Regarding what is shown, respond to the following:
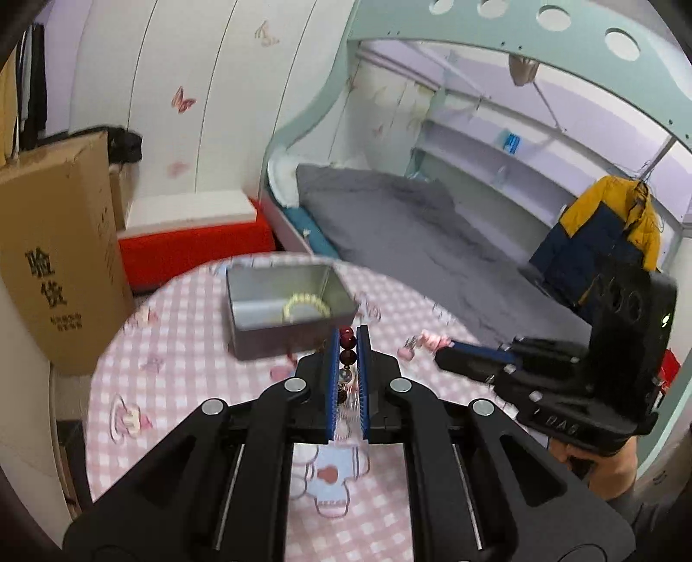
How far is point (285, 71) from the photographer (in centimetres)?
106.5

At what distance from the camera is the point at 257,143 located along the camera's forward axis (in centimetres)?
125.9

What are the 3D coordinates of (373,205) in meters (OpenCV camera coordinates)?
(0.128, -0.297, 1.286)

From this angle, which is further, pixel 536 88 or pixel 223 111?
pixel 223 111

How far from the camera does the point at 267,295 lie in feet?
1.150

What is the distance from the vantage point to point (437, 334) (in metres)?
0.406

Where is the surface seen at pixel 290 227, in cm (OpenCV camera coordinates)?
(-25.2, -17.4, 116.3)

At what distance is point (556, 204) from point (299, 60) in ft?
5.227

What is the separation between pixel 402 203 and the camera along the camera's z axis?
1419 millimetres

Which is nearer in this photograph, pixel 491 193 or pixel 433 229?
pixel 433 229

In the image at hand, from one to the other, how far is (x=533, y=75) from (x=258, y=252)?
1420 millimetres

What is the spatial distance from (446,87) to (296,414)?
2.164 metres

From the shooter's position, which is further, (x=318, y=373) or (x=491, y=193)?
(x=491, y=193)

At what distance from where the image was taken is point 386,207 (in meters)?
1.307

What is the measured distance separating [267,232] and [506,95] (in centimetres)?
171.4

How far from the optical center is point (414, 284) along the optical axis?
88.6cm

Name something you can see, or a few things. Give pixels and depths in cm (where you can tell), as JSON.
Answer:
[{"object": "dark red bead bracelet", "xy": [348, 346]}, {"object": "charm", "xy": [426, 340], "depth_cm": 16.4}, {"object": "pink checked table", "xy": [173, 376], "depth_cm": 22.6}]

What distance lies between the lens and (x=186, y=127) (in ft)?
3.215
